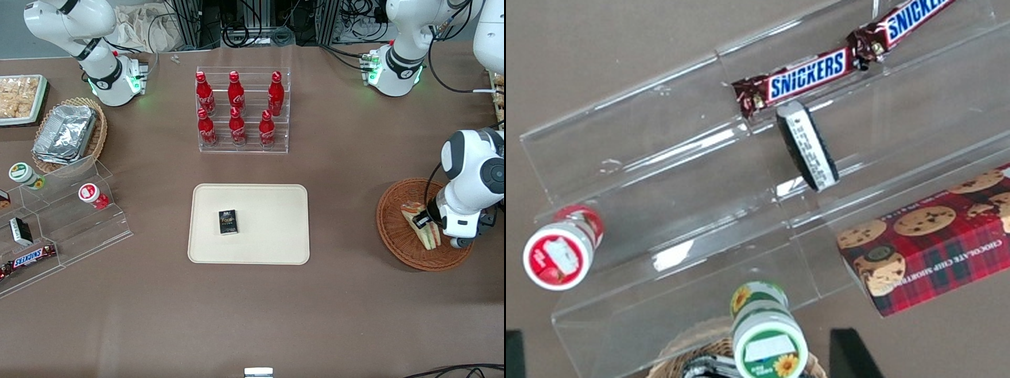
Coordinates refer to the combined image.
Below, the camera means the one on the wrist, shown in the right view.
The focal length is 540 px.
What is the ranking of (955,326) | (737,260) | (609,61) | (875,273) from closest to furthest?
(875,273)
(737,260)
(609,61)
(955,326)

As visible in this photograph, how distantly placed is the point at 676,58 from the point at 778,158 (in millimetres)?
154

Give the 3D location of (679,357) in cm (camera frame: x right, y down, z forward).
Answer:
(-8.3, 17.5, 56.7)

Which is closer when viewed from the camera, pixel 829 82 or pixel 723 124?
pixel 829 82

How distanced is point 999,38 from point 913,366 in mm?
381

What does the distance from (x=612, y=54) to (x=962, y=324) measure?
49.7 centimetres

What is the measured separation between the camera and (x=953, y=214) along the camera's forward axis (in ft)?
1.315

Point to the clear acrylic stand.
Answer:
[816, 168]

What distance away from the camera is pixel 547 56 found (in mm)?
538

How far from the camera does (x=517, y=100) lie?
0.544 m

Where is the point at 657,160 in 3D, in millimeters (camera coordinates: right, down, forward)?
(-108, -30, 568)

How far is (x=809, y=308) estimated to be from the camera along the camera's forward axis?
2.080 feet

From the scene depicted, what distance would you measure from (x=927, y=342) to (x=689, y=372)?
0.932ft

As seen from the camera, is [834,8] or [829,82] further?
[834,8]

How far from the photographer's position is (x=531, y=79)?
541 millimetres

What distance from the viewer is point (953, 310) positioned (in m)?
0.643

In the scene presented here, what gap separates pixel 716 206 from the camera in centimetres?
59.1

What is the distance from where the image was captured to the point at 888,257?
1.263 ft
